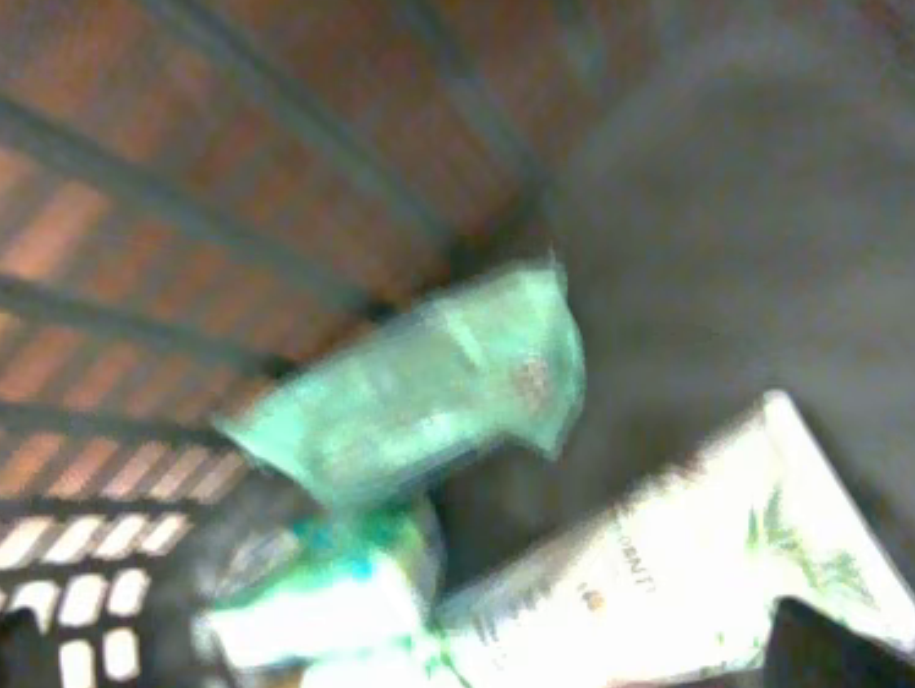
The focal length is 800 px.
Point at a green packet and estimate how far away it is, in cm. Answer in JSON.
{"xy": [463, 378], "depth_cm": 25.4}
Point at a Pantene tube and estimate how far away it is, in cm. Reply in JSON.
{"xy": [637, 605], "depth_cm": 26.0}
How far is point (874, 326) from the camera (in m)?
0.254
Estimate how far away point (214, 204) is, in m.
0.186
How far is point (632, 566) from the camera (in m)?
0.264
